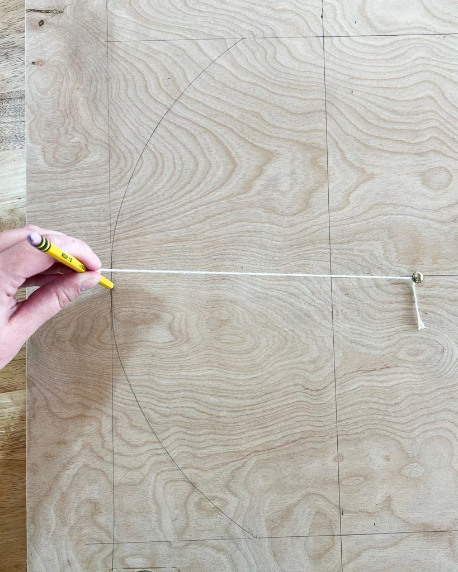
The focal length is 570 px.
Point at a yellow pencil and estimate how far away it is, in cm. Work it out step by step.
Pixel: (62, 256)
Edges: (28, 236), (112, 287)
Apparent span = √((112 − 28)² + (287 − 236)²) = 98 px
Real span ≈ 9.7 cm
Depth = focal length × real span ÷ apparent span = 570 × 9.7 ÷ 98 = 56.4 cm
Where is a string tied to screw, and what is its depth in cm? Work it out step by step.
Pixel: (413, 277)
Edges: (102, 268), (420, 282)
Apparent span = √((420 − 102)² + (282 − 268)²) = 318 px
Real span ≈ 39.0 cm
Depth = focal length × real span ÷ apparent span = 570 × 39.0 ÷ 318 = 69.9 cm
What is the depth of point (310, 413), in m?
0.693
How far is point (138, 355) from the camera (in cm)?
70.0
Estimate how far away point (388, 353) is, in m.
0.700
